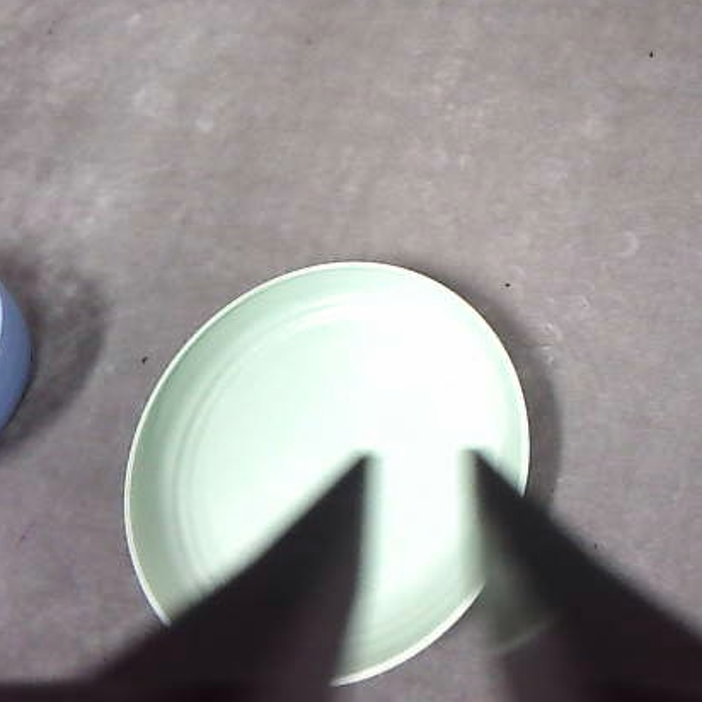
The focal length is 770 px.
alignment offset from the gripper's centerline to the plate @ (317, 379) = Left: 5.3 centimetres; down: 11.9 centimetres
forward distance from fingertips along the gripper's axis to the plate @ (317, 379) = 25.8 centimetres
